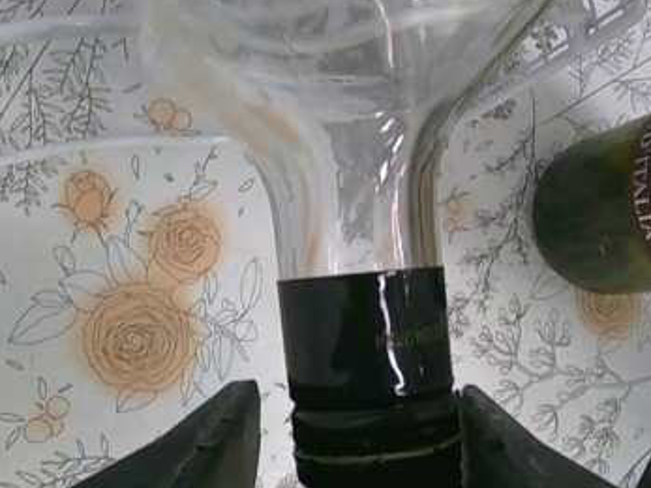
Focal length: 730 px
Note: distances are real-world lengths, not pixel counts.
Euclidean the spot at pixel column 518, row 312–the spot at pixel column 38, row 357	20.5 centimetres.
the spot at pixel column 518, row 312 rearward offset from the spot at pixel column 62, row 321	5.9 centimetres.
the spot at pixel column 38, row 447 depth (from camera)	26.7 centimetres.
the spot at pixel column 207, row 226 camera range	29.5 centimetres.
range to the spot at pixel column 38, row 357	27.1 centimetres.
camera-to-spot at pixel column 486, row 475 distance	10.8 centimetres.
measured distance the spot at pixel column 83, row 252 to the spot at pixel column 38, row 447	7.4 centimetres.
